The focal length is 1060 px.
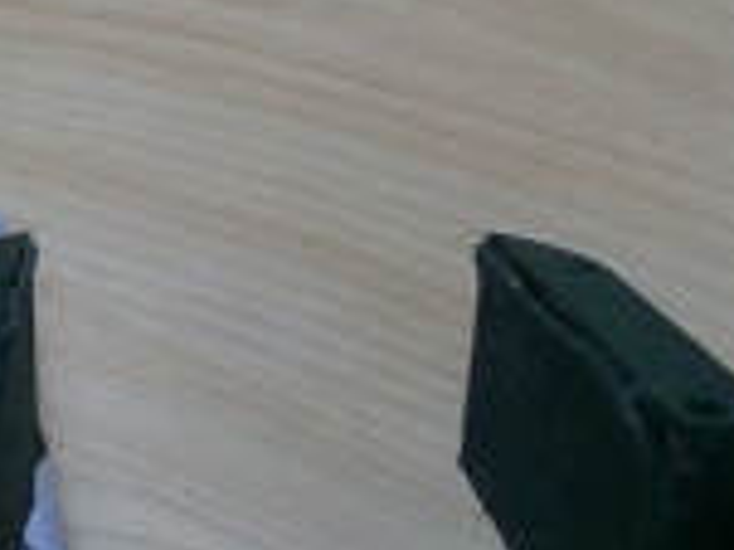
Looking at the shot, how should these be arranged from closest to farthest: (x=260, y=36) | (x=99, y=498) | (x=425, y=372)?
(x=99, y=498) → (x=425, y=372) → (x=260, y=36)

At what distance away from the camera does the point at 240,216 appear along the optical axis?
0.208 metres

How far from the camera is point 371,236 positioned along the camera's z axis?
20.9 cm

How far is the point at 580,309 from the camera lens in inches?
3.46

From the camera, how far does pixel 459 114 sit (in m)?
0.229

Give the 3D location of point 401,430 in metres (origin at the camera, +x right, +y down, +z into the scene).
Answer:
(0.005, 0.027, 0.186)

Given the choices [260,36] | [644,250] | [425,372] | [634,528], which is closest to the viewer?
[634,528]

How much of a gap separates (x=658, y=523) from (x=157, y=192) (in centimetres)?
15.2

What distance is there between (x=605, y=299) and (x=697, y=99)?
0.162 meters

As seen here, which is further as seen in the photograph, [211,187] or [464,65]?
[464,65]

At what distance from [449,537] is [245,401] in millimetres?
40

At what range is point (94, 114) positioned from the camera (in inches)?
8.60

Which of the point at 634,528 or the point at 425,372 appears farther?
the point at 425,372

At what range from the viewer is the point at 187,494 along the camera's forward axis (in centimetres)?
17.4

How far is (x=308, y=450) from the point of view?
0.182 meters

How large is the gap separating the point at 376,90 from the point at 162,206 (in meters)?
0.055

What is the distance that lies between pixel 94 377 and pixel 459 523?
0.066 meters

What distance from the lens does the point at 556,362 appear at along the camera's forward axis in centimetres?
8.6

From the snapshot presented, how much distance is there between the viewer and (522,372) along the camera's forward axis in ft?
0.299

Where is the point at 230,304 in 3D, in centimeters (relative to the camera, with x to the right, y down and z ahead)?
(-2.6, 0.5, 19.6)

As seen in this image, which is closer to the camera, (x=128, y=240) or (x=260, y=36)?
(x=128, y=240)

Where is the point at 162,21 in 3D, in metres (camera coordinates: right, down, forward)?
(-0.047, -0.058, 0.236)

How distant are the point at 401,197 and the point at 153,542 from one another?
0.085 metres
